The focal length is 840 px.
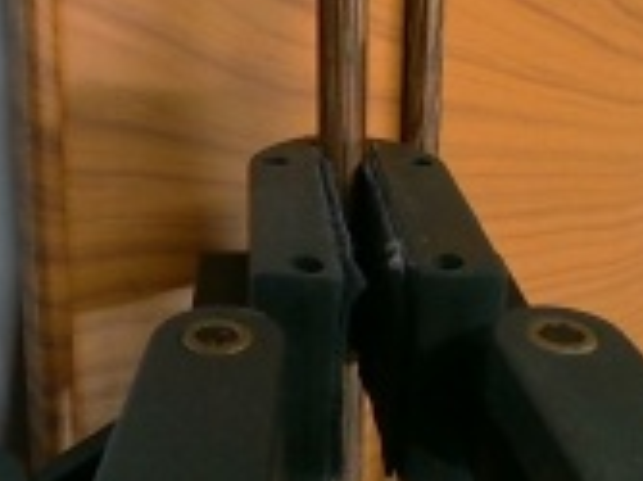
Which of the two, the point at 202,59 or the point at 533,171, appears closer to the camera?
the point at 202,59

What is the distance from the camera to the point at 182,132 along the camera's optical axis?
0.104 metres

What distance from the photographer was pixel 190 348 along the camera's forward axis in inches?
2.83

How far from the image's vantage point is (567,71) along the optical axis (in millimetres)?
172

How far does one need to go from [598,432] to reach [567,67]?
0.403ft

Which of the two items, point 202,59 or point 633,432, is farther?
point 202,59

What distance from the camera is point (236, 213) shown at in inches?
4.07

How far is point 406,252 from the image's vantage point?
3.22 inches

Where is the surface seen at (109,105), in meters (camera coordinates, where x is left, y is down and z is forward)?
(0.025, -0.016, 0.096)

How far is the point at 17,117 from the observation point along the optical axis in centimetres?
9.0

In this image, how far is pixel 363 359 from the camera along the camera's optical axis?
9.4cm

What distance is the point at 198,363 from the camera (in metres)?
0.069

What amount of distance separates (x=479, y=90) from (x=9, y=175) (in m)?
0.087

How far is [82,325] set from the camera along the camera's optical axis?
0.098m

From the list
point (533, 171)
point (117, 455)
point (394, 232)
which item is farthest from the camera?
point (533, 171)

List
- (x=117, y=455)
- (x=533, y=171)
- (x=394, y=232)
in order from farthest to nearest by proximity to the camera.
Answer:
(x=533, y=171)
(x=394, y=232)
(x=117, y=455)

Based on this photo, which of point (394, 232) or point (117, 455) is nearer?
point (117, 455)

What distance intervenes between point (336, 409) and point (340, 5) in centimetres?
5.2

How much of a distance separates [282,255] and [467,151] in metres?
0.076

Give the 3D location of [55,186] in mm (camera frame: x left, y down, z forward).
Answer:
(29, -6, 90)

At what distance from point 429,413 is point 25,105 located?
0.053m

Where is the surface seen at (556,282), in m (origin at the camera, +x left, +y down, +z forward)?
(-0.048, 0.009, 0.175)
